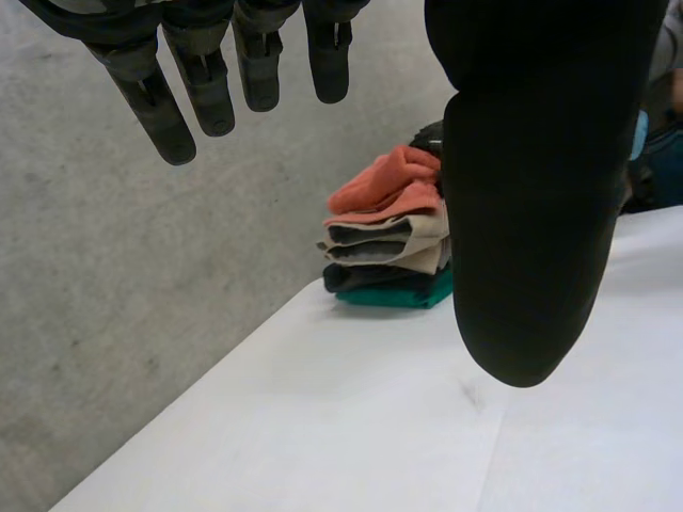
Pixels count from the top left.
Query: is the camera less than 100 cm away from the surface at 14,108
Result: yes
